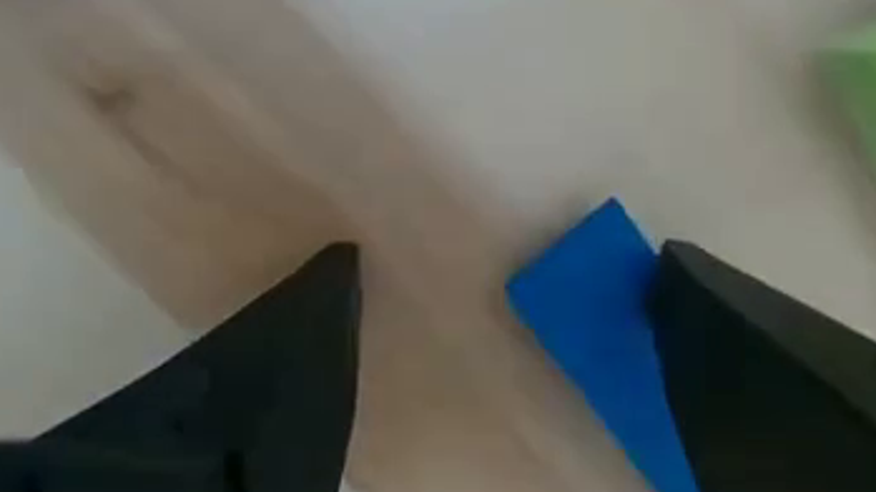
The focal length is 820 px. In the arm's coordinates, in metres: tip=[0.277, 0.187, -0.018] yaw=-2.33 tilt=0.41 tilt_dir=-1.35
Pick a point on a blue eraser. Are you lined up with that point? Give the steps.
Blue eraser: pixel (578, 292)
Spot straight below the gripper: (507, 286)
Error right in the picture ≈ 0.007 m
Error up in the picture ≈ 0.000 m
Picture right, in the arm's axes = (cos(yaw), sin(yaw)) = (cos(-2.33), sin(-2.33)) = (-0.688, -0.725)
Picture up, in the arm's axes = (-sin(yaw), cos(yaw)) = (0.725, -0.688)
Move = error right × picture right + error up × picture up = 0.007 × (-0.688, -0.725) + 0.000 × (0.725, -0.688) = (-0.005, -0.005) m
Target = tip + move = (0.277, 0.187) + (-0.005, -0.005) = (0.272, 0.182) m
Length of the move = √((-0.005)² + (-0.005)²) = 0.007 m
Lined up (within 0.02 m)? 0.007 < 0.02, so yes
